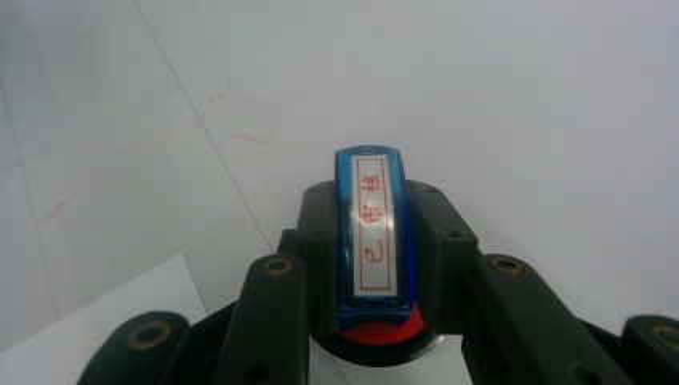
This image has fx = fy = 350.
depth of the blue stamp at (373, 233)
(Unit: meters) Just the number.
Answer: 0.09
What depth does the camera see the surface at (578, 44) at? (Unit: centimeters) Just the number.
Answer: 20
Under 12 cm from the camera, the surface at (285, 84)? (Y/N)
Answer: N
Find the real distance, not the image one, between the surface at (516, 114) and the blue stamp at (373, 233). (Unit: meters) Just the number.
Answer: 0.13
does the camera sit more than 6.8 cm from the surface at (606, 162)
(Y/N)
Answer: Y
